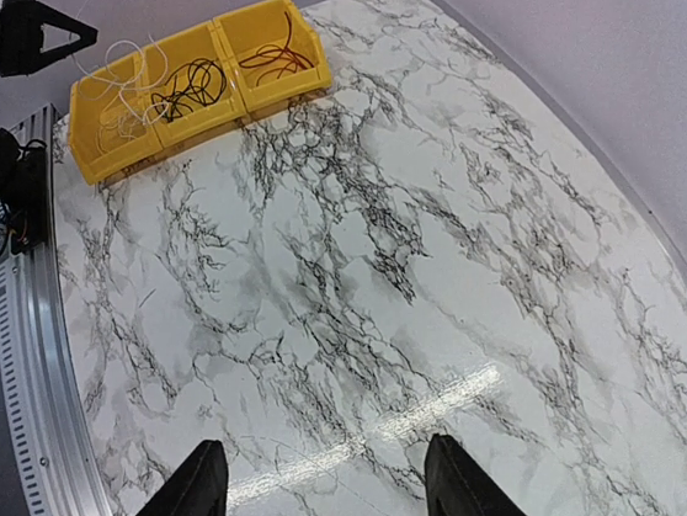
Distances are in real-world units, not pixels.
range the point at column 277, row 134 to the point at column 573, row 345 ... 43.4 cm
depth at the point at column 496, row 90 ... 54.4 cm
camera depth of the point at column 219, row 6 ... 65.3 cm
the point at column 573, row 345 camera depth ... 39.3 cm
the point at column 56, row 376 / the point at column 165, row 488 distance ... 47.5 cm
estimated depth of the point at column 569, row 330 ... 40.0 cm
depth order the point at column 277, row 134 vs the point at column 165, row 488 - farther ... the point at column 277, row 134
